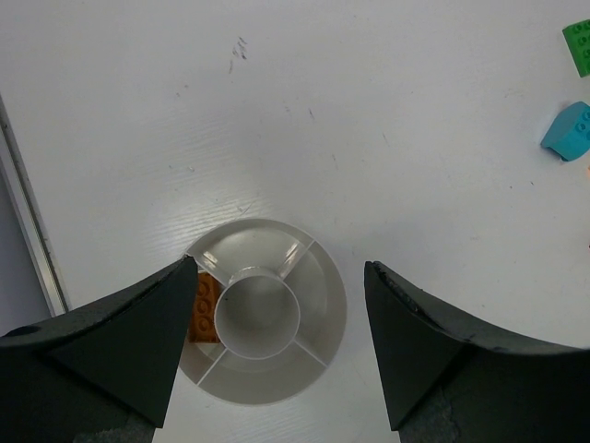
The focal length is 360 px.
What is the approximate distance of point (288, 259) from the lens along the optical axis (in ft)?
1.155

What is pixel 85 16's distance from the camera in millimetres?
374

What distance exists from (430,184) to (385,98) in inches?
4.33

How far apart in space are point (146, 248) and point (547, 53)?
1.710ft

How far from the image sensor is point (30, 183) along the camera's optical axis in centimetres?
35.8

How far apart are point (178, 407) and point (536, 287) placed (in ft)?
1.371

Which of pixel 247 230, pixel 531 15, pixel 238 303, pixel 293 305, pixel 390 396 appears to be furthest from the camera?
pixel 531 15

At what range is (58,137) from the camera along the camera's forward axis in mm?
363

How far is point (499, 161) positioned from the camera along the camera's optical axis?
420 mm

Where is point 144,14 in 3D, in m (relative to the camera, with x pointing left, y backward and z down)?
(0.159, -0.381, -0.223)

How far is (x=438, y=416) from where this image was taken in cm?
7.6

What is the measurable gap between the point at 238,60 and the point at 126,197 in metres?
0.189

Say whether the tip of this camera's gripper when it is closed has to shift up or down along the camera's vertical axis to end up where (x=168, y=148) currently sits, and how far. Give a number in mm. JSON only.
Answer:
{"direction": "up", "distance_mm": 97}

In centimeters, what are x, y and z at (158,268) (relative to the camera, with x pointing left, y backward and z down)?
(13.8, -36.8, 4.5)

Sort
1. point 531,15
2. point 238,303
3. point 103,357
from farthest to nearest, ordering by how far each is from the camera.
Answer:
1. point 531,15
2. point 238,303
3. point 103,357

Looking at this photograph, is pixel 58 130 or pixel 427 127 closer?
pixel 58 130

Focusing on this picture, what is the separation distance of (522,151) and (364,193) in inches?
7.94

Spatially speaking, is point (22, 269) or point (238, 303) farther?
point (22, 269)

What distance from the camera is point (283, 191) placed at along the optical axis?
0.388m

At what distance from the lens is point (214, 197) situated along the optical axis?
0.378 metres

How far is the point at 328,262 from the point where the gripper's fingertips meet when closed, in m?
0.169

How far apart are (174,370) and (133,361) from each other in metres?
0.037

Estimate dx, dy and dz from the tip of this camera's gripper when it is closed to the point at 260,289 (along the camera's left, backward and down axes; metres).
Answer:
(0.022, -0.149, 0.036)

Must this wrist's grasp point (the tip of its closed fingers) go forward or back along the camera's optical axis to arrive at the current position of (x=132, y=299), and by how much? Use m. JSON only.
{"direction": "back", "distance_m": 0.051}

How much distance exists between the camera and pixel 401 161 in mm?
405

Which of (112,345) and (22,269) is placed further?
(22,269)

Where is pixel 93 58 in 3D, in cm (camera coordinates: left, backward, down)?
(20.9, -37.2, -17.2)
